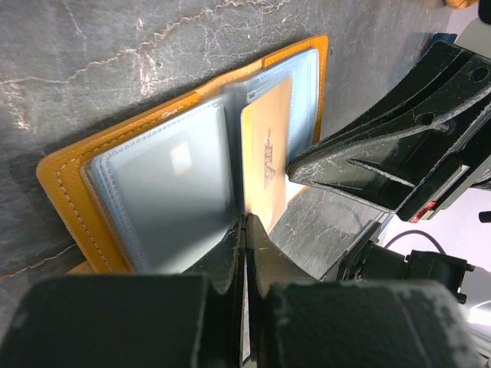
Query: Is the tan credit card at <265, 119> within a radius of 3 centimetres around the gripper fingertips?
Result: No
